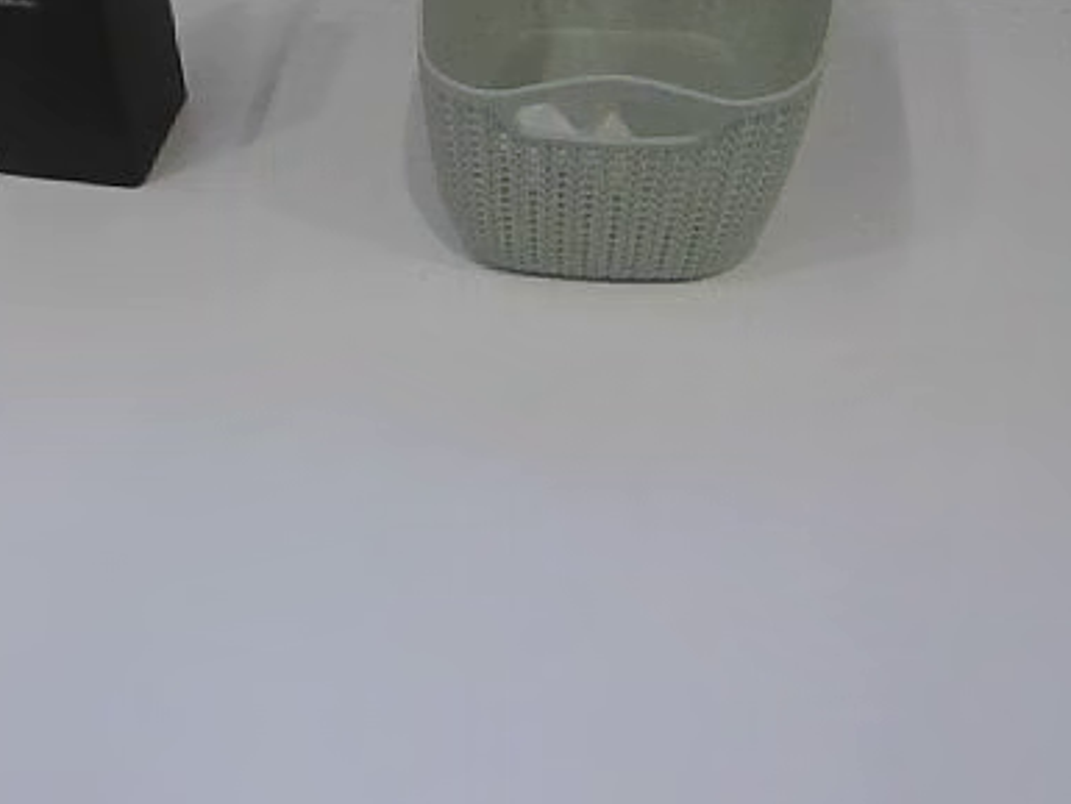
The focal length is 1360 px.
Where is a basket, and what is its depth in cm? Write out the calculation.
Location: (616, 109)
Endpoints: (429, 125), (802, 125)
Apparent span = 802 − 429 = 373 px
Actual span ≈ 13.5 cm
Depth = focal length × actual span ÷ apparent span = 1360 × 13.5 ÷ 373 = 49.2 cm
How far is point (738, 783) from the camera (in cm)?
42.0
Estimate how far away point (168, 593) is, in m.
0.478
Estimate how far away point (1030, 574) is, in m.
0.460
